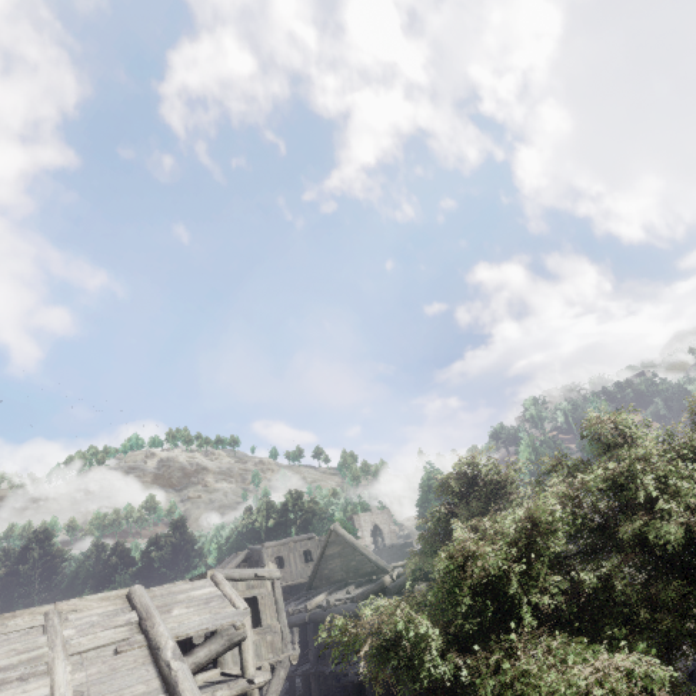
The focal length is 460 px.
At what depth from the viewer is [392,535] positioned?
57.9 metres

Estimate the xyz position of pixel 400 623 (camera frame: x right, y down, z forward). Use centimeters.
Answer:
(95, 474, 772)

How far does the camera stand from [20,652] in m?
11.8

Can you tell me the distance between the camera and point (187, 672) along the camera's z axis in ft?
35.1

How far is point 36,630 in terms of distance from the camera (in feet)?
41.6

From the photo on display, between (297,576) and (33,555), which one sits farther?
(33,555)

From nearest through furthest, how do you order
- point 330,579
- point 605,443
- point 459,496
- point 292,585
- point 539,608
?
point 539,608
point 605,443
point 459,496
point 330,579
point 292,585

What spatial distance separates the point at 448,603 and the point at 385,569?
15270mm

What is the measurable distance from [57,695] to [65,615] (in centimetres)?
356

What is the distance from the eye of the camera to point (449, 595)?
8.46 m

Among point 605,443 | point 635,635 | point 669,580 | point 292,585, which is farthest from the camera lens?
point 292,585

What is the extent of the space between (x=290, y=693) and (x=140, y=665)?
2077cm

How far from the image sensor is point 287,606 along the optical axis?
26832 mm

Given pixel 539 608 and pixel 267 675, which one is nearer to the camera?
pixel 539 608

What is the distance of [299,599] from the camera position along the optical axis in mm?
27825

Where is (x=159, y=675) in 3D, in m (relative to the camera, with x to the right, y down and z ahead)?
(-4.31, 7.70, 11.00)

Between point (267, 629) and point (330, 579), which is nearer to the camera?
point (267, 629)

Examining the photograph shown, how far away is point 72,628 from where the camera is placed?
1270 cm

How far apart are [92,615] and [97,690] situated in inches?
135

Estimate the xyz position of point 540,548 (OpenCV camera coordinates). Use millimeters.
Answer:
(3767, 3924, 8558)

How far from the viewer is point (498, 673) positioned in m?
7.24

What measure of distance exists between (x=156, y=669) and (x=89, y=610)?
3.78 meters

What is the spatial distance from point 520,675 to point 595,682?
57.0 inches
